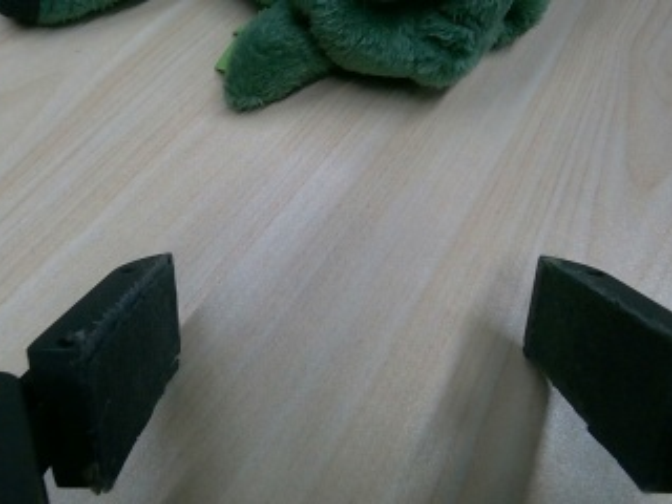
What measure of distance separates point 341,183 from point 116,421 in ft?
0.271

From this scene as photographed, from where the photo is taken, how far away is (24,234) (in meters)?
0.113

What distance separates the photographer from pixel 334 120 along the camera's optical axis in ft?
0.446

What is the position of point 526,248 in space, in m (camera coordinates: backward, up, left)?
(-0.118, 0.001, -0.048)

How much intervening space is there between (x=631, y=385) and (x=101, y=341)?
2.88 inches

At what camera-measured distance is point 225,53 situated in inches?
5.80

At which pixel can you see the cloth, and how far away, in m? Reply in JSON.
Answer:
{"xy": [372, 32], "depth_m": 0.124}

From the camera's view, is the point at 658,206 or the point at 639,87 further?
the point at 639,87

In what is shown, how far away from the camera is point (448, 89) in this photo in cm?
14.4

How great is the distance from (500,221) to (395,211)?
28 mm

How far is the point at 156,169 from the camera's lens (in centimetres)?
12.5

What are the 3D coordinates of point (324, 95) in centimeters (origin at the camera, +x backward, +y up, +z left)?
(-14.1, 4.8, 0.4)

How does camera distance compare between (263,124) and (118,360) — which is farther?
(263,124)

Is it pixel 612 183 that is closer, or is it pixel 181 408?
pixel 181 408

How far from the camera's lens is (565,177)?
13.0 cm

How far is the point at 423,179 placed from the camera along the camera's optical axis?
0.417ft

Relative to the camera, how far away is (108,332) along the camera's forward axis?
0.062 metres

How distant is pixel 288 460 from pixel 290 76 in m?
0.104
